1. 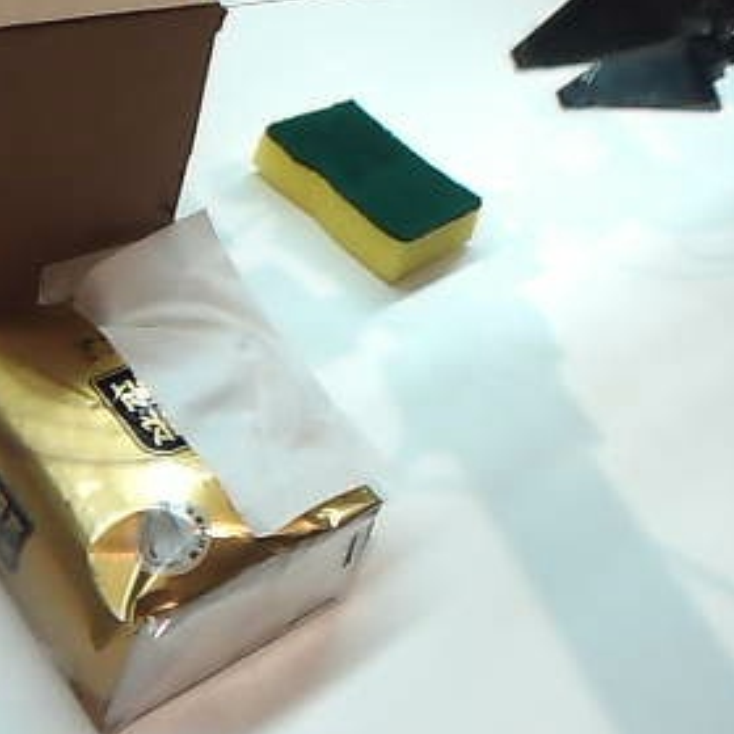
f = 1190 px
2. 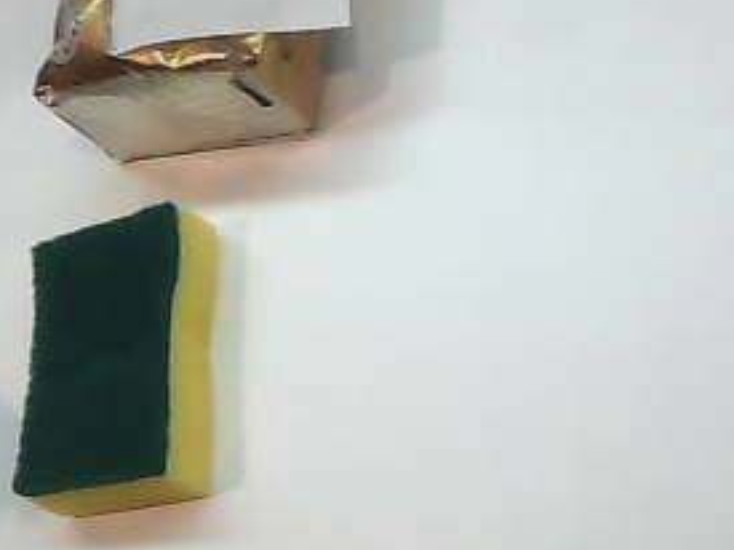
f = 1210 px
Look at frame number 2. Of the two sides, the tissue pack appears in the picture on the left.
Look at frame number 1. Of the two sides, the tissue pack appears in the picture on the left.
